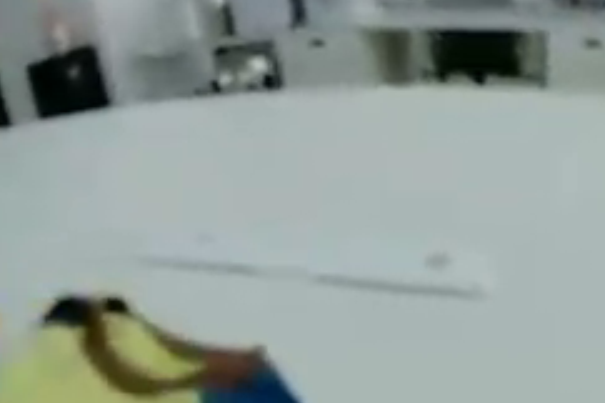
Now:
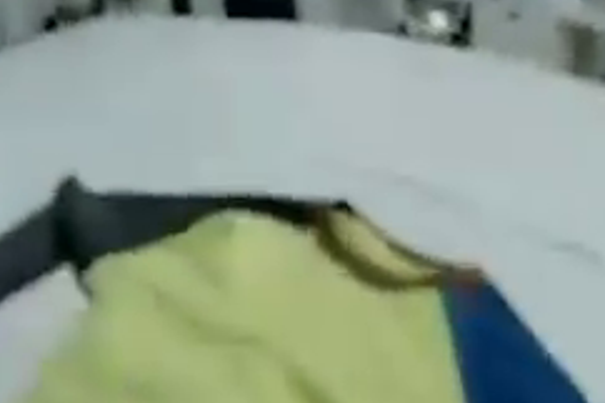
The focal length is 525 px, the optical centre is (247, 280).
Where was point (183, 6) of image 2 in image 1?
[1, 116]
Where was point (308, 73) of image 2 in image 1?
[96, 163]
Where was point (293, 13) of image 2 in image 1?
[105, 98]
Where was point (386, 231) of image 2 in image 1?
[157, 325]
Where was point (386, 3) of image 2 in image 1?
[192, 65]
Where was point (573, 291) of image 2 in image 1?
[378, 332]
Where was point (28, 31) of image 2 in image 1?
out of view
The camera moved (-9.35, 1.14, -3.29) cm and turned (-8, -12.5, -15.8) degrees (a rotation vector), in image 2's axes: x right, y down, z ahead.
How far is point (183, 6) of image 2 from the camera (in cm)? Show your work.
Match in image 1: (1, 116)
Lens distortion: too large to triangulate
Depth by eye ≈ 321.8 cm
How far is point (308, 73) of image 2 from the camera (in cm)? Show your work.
Match in image 1: (96, 163)
Lens distortion: too large to triangulate
Depth by eye ≈ 80.4 cm
